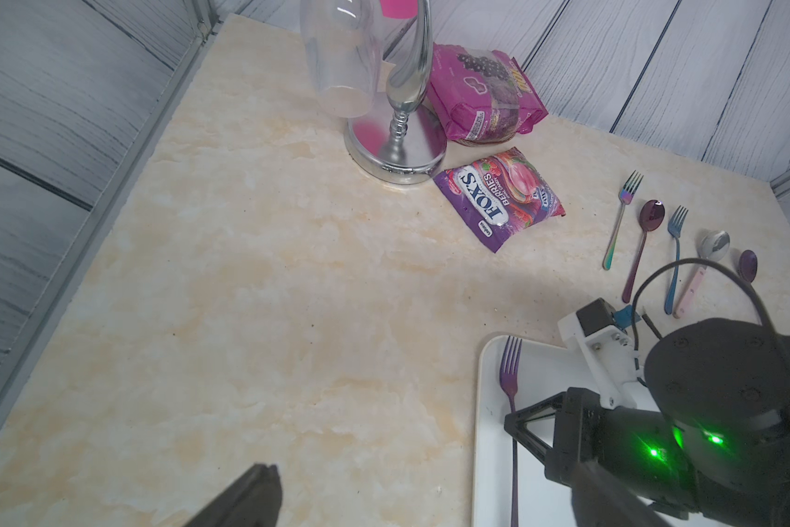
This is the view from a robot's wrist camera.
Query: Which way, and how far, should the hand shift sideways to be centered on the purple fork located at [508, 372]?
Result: Right by 10.6 cm.
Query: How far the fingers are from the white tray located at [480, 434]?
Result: 24.9 cm.
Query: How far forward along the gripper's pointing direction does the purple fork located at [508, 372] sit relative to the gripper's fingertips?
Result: 20.4 cm.
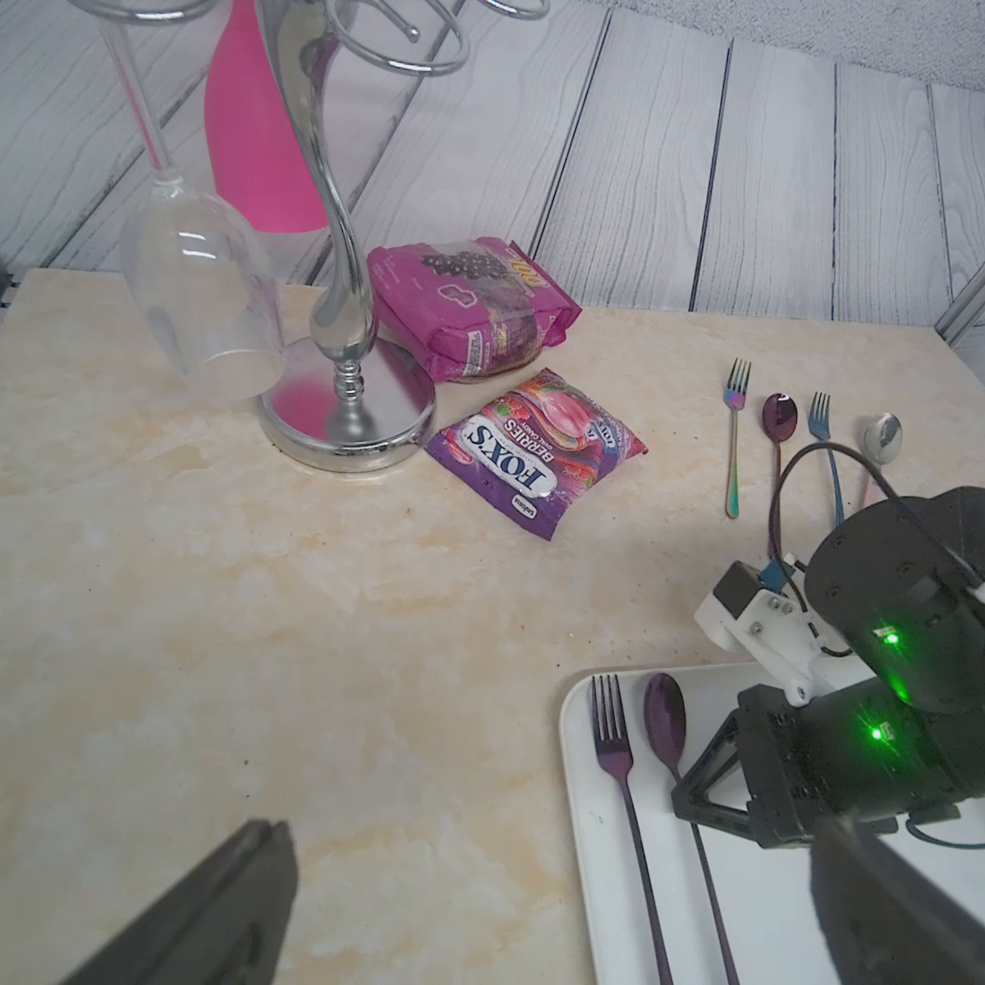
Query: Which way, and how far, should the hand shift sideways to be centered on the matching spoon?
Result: Right by 8.8 cm.
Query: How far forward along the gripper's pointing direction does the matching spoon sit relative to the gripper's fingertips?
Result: 19.3 cm.
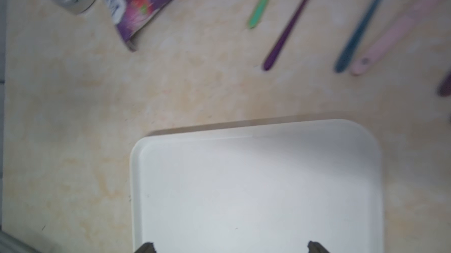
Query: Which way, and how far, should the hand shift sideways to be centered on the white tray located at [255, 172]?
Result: Right by 2.0 cm.
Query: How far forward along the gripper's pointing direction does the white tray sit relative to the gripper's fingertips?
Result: 10.4 cm.
